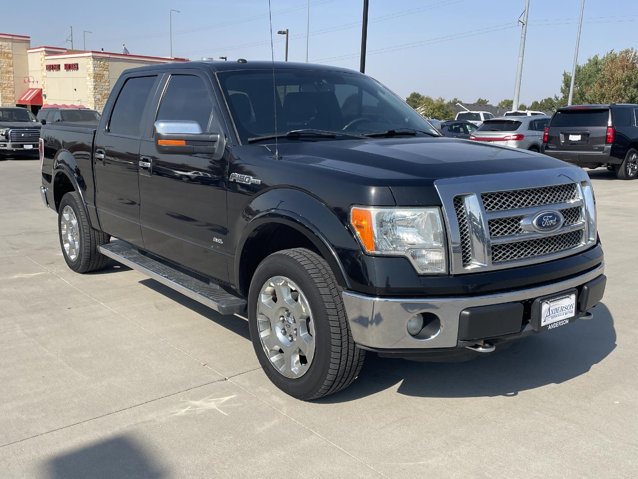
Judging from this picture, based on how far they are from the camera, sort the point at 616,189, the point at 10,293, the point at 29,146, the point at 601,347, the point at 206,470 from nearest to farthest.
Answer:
1. the point at 206,470
2. the point at 601,347
3. the point at 10,293
4. the point at 616,189
5. the point at 29,146

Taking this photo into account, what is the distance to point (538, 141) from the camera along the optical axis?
18641 mm

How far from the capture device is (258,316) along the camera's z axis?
3.82 meters

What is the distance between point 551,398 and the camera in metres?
3.70

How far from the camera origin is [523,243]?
133 inches

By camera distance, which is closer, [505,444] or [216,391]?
[505,444]

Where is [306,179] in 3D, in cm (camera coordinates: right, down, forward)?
(-7, -33, 348)

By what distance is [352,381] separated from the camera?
143 inches

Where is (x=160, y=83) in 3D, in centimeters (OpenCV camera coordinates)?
(-124, -121, 498)

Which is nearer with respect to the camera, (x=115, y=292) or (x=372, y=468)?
(x=372, y=468)

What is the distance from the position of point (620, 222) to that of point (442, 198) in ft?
25.0

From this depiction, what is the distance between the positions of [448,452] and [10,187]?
12.7 metres

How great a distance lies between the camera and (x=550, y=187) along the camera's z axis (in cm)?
353

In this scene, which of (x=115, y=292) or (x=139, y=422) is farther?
(x=115, y=292)

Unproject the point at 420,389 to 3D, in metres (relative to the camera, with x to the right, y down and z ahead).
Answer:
(0.61, 0.90, 3.83)

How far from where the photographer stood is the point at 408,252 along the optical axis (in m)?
3.12

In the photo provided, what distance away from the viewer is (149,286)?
602cm

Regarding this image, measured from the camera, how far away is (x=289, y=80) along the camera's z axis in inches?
180

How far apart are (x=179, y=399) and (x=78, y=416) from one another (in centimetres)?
54

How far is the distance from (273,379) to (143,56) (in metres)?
43.5

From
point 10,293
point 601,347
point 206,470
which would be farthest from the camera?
point 10,293

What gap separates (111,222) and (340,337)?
3.07 metres

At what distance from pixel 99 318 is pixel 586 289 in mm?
3586
